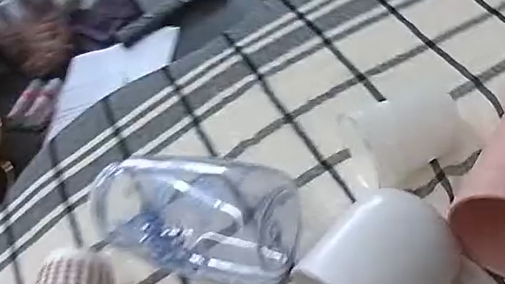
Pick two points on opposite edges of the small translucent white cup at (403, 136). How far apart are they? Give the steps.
Actual size ≈ 4.5 cm
Edge pixels: (392, 99), (414, 173)
Size in pixels = sqrt((414 - 392)^2 + (173 - 99)^2) = 77 px
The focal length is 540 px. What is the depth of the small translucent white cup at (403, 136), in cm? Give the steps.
Distance from the camera = focal length * actual size / size in pixels = 540 * 4.5 / 77 = 31.6 cm
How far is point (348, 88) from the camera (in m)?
0.386
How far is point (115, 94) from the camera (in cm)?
46.8
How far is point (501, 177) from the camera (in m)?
0.233
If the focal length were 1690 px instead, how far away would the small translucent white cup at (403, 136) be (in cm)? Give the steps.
Distance from the camera = focal length * actual size / size in pixels = 1690 * 4.5 / 77 = 98.8 cm
